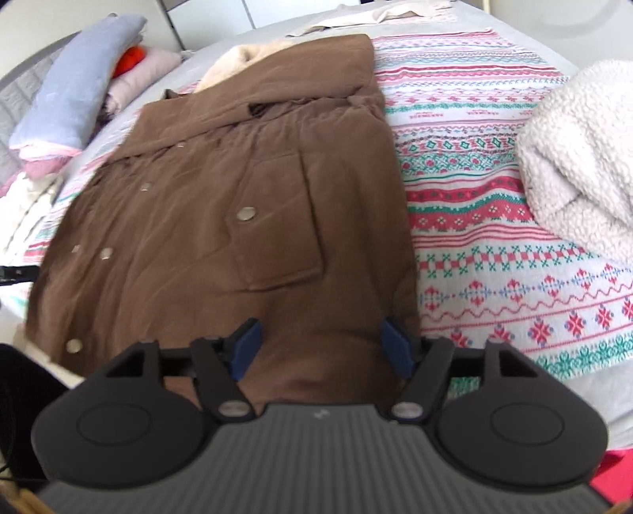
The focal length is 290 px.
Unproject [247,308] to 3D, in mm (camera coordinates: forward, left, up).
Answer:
(179, 46, -31)

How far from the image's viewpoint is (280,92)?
1.209 feet

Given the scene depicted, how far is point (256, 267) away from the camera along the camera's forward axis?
194mm

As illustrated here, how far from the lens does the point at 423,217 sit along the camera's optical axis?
21.7cm

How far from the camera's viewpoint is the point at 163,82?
41.11 inches

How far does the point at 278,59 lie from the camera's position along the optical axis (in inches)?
17.14

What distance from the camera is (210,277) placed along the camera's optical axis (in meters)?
0.203

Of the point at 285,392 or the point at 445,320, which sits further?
the point at 445,320

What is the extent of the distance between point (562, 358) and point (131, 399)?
0.207 meters

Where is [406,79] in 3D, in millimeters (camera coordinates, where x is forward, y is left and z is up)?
(373, -127, 271)

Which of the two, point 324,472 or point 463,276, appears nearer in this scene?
point 324,472

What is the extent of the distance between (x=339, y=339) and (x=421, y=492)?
0.121m

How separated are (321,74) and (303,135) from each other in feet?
0.541

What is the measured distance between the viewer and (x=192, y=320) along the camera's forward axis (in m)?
0.186

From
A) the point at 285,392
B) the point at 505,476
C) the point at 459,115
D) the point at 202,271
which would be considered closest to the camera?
the point at 505,476

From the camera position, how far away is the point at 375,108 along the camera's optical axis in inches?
11.00

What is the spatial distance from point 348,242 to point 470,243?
0.287 ft

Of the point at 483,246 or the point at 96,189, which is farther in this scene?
the point at 96,189

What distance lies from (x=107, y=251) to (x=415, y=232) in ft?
1.071

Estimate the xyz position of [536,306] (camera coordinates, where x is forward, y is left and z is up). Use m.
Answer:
(0.151, -0.137, -0.030)

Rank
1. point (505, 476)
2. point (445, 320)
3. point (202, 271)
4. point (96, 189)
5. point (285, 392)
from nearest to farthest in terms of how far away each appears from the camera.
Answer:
point (505, 476), point (285, 392), point (445, 320), point (202, 271), point (96, 189)

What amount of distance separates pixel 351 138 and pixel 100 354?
30.7cm

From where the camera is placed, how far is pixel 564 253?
16.2 centimetres
